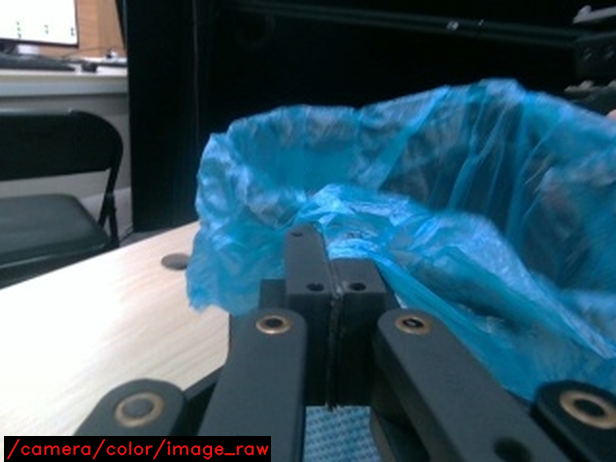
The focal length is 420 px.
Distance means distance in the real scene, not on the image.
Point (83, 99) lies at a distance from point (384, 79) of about 1.14 metres.
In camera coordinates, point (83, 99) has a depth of 1.57 metres.
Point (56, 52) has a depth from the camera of 1.76 metres.
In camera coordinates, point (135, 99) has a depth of 1.51 metres.
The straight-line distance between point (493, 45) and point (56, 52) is 1.74 metres.
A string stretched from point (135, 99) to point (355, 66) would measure 0.80 metres.
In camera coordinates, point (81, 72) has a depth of 1.59 metres.
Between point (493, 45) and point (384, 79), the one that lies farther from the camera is point (384, 79).
